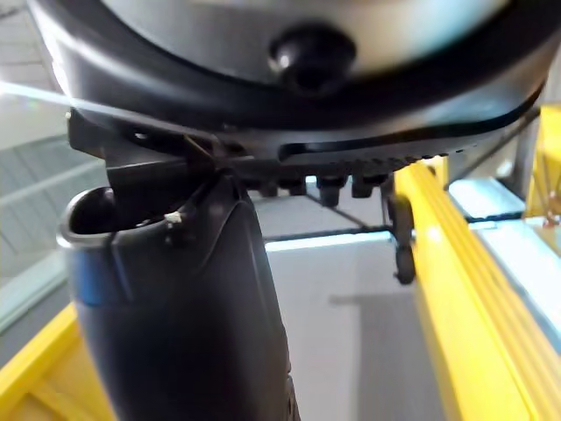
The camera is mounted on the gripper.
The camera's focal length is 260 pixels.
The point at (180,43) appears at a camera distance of 0.049 metres.
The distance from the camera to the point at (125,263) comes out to 0.049 metres.
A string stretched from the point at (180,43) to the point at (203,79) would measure 0.007 metres.
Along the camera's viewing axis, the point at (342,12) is 0.046 metres out.
